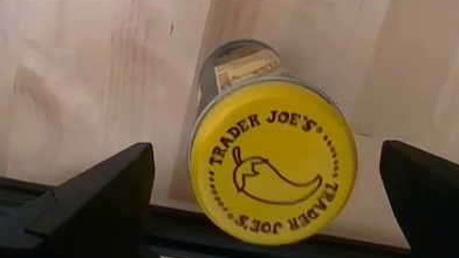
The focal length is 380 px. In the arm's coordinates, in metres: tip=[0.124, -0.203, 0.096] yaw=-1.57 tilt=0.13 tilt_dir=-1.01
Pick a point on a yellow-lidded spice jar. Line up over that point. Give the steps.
Yellow-lidded spice jar: at (273, 158)
Spot straight below the gripper: (261, 160)
Offset right in the image ≈ 0.003 m
Offset up in the image ≈ 0.002 m
Image right, in the arm's axes = (cos(yaw), sin(yaw)) = (cos(-1.57), sin(-1.57)) = (0.001, -1.000)
Image up, in the arm's axes = (-sin(yaw), cos(yaw)) = (1.000, 0.001)
Move = offset right × image right + offset up × image up = 0.003 × (0.001, -1.000) + 0.002 × (1.000, 0.001) = (0.002, -0.003) m
Goal = tip + move = (0.124, -0.203) + (0.002, -0.003) = (0.126, -0.206) m
Distance to move = √(0.002² + (-0.003)²) = 0.004 m
Already lined up (within 0.02 m)? 0.004 < 0.02, so yes
